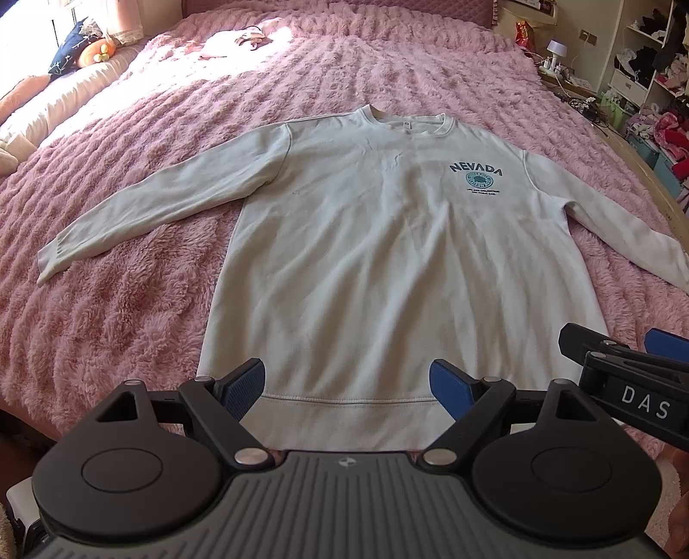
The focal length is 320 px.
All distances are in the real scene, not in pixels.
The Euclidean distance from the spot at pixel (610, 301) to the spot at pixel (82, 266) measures 29in.
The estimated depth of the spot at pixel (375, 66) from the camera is 33in.
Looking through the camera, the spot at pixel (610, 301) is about 13in away.
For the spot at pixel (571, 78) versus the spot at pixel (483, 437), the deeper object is the spot at pixel (571, 78).
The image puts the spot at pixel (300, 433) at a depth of 10in.
